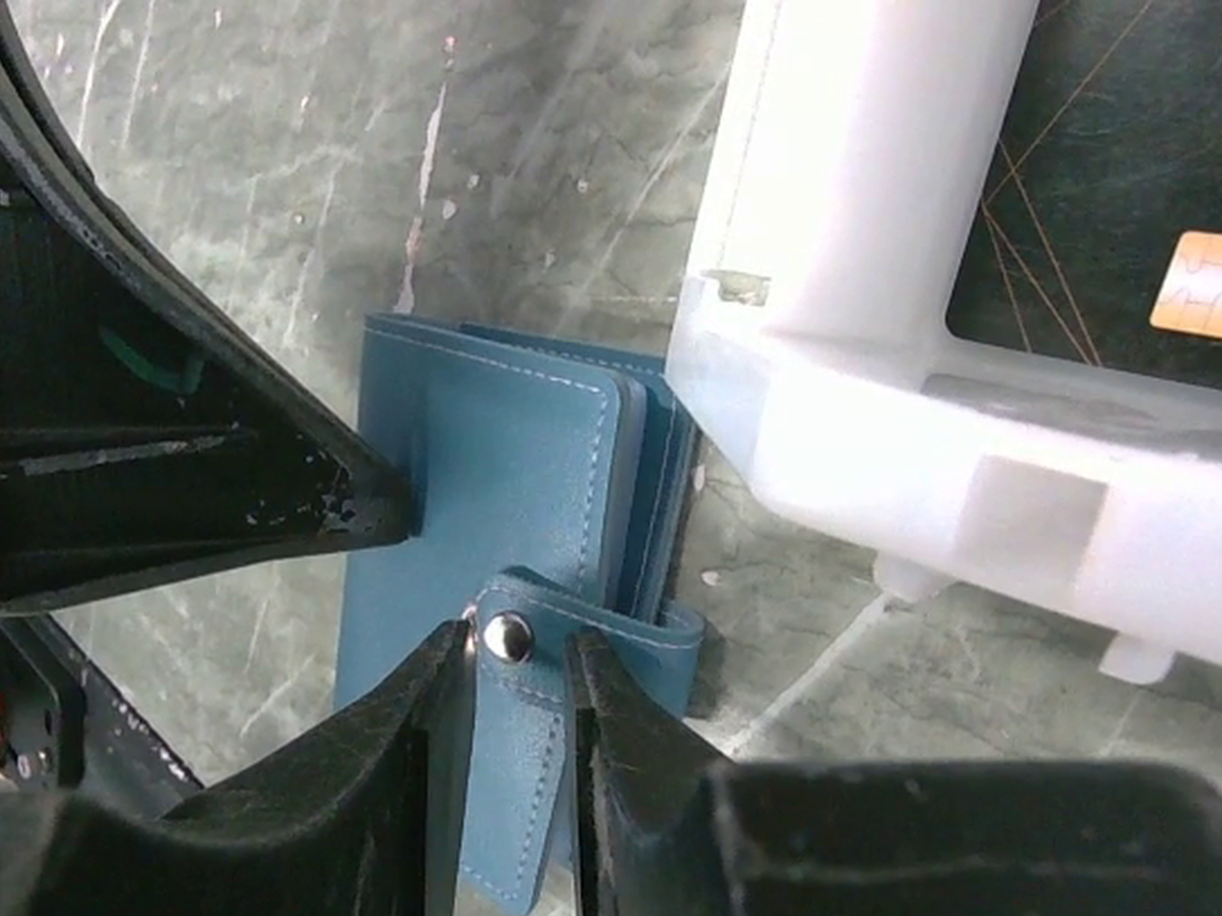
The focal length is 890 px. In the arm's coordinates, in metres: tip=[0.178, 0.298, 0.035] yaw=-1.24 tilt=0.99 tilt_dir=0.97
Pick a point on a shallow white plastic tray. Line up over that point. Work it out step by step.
Shallow white plastic tray: at (1088, 494)
Going straight down, the gripper lands at: (558, 627)
Gap right in the image: about 0.090 m
Gap up in the image: about 0.034 m
Image right, in the arm's axes = (cos(yaw), sin(yaw)) = (cos(-1.24), sin(-1.24)) = (0.325, -0.946)
Image up, in the arm's axes = (-sin(yaw), cos(yaw)) = (0.946, 0.325)
Move = gap right * image right + gap up * image up = 0.090 * (0.325, -0.946) + 0.034 * (0.946, 0.325) = (0.061, -0.074) m
Target = tip + move = (0.178, 0.298) + (0.061, -0.074) = (0.239, 0.224) m
Distance to move = sqrt(0.061^2 + (-0.074)^2) = 0.096 m
Lined up before moving (within 0.02 m)? 0.096 >= 0.02, so no
